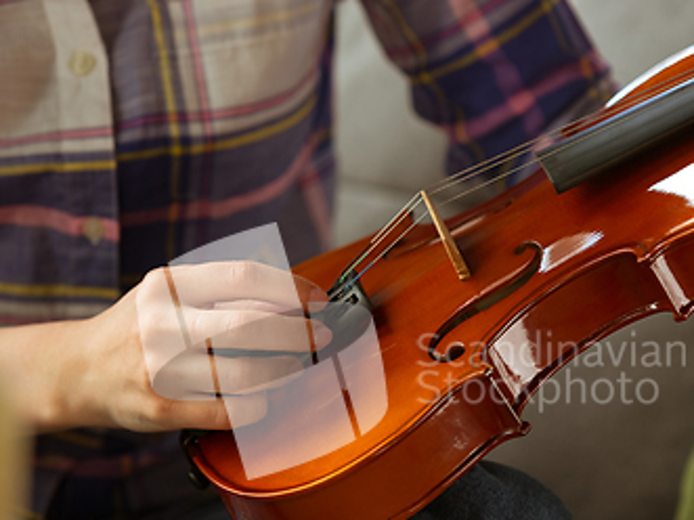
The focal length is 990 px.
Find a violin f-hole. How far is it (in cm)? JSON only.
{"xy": [485, 302], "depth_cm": 40.5}
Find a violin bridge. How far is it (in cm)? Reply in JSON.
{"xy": [447, 240], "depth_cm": 42.2}
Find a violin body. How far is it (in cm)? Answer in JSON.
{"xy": [556, 296], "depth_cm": 39.5}
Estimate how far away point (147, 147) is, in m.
0.493
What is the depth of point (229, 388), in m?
0.372
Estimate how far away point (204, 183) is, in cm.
51.3
